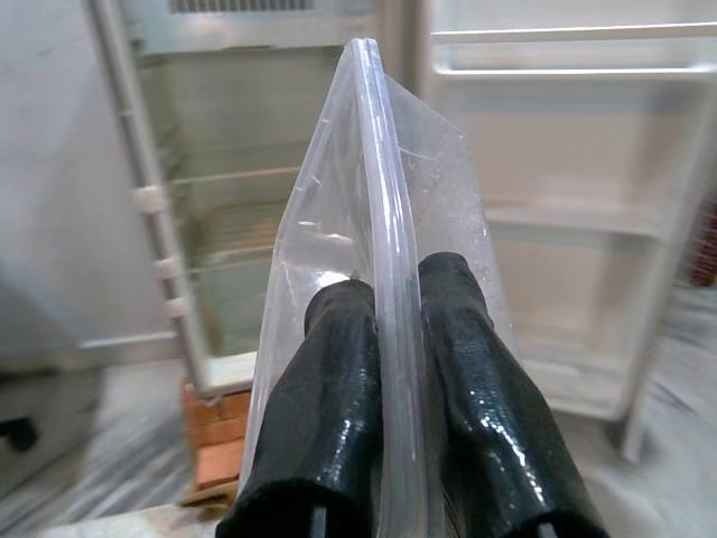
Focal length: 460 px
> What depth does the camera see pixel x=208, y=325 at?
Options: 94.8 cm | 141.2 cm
94.8 cm
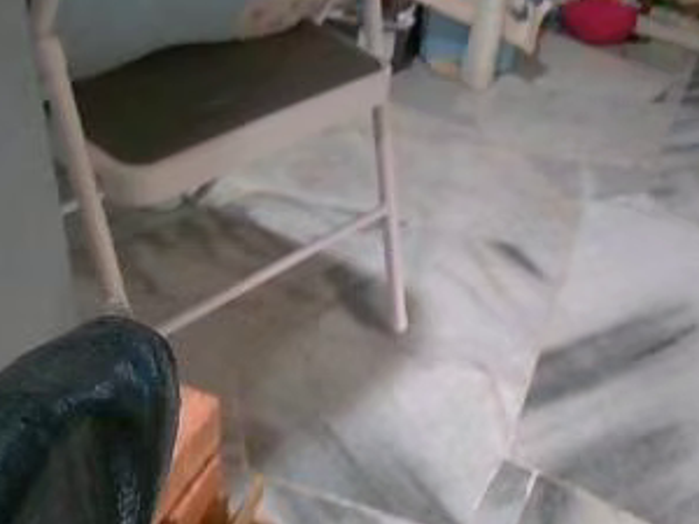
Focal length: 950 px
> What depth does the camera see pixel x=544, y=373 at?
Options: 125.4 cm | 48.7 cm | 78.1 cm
125.4 cm
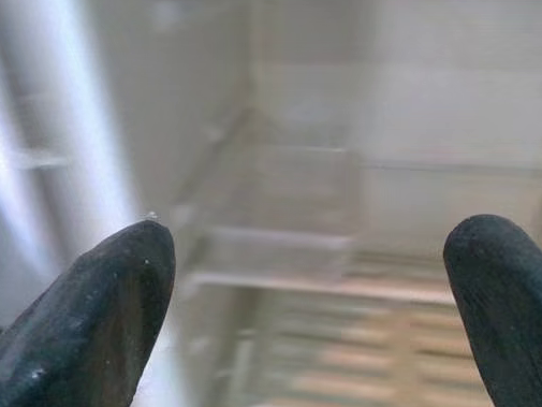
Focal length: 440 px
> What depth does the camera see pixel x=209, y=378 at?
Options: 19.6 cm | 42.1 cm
42.1 cm
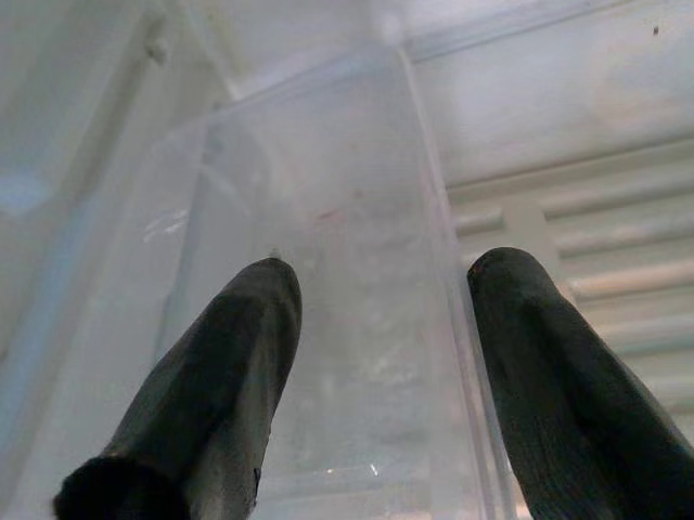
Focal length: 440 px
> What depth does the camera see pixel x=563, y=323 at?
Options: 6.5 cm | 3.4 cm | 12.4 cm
6.5 cm
